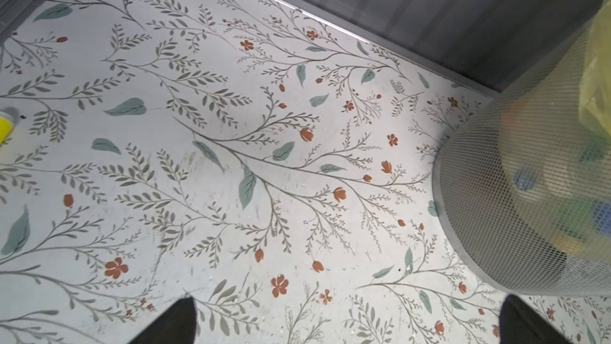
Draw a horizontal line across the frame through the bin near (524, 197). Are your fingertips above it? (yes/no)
No

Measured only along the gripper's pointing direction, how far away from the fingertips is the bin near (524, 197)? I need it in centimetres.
Roughly 17.2 centimetres

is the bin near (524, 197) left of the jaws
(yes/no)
No

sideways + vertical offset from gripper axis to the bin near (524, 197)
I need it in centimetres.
Right: 16.9 centimetres and down: 8.9 centimetres

